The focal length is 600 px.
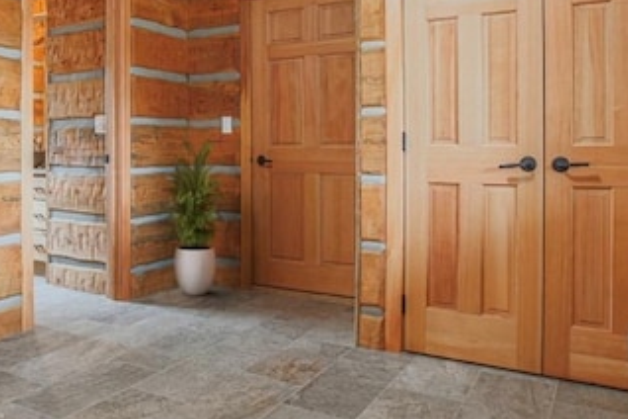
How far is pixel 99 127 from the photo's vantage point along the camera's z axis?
12.8ft

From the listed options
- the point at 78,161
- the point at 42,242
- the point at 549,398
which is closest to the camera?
the point at 549,398

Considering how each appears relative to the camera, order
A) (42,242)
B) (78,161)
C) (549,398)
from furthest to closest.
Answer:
(42,242)
(78,161)
(549,398)

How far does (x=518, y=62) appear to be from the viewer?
110 inches

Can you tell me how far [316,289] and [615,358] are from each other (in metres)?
1.86

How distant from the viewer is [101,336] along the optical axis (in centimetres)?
316

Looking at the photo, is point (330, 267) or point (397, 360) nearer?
point (397, 360)

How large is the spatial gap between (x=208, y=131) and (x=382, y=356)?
213cm

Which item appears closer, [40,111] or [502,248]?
[502,248]

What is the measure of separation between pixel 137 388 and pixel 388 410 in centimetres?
101

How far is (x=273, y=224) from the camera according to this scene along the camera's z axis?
430 centimetres

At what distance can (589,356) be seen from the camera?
2834 mm

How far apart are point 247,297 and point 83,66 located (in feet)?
6.50

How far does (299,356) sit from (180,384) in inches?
25.5

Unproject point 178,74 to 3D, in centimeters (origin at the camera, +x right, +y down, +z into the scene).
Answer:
(-101, -100, 428)

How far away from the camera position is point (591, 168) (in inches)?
108

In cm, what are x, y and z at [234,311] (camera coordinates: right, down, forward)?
(-52, 62, 378)

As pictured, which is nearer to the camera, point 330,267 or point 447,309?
point 447,309

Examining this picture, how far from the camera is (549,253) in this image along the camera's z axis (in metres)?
2.83

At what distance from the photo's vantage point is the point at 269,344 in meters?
3.18

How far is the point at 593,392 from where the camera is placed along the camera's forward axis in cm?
277

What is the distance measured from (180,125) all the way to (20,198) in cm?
154

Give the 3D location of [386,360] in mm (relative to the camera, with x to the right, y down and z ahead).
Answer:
(310, 694, 3015)
